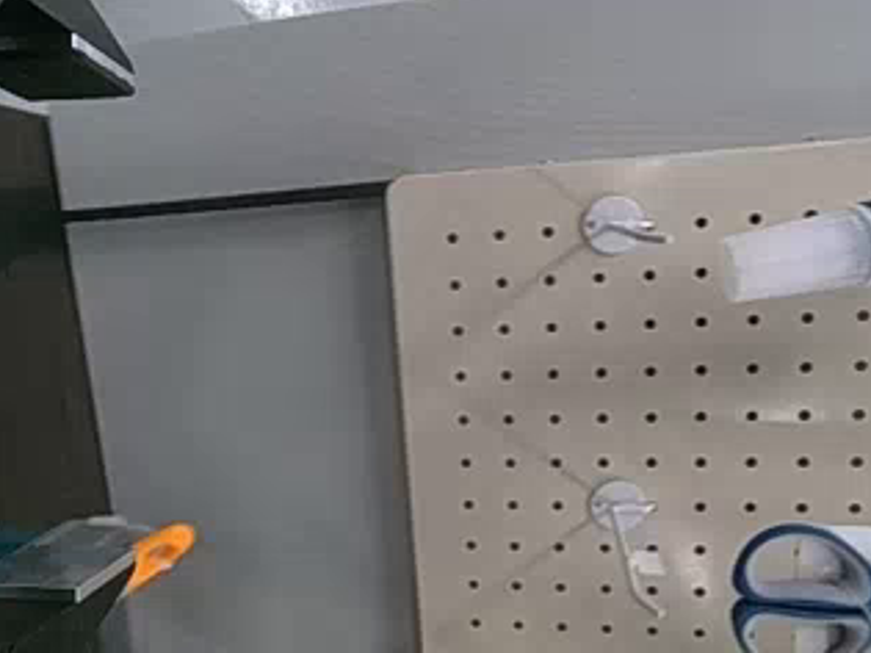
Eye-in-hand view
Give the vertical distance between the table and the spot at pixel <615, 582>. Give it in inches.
It's 1.1 inches up.
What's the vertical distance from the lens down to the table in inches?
The camera is at 15.7 inches.
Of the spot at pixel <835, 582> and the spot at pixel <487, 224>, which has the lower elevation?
It's the spot at pixel <487, 224>.
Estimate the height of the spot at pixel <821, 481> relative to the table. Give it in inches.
It's 1.1 inches up.
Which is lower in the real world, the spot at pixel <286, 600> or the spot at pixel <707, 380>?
The spot at pixel <286, 600> is lower.
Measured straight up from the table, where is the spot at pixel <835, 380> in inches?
Its height is 1.1 inches.
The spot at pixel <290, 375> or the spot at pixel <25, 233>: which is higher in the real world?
The spot at pixel <25, 233> is higher.
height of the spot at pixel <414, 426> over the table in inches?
It's 1.1 inches up.
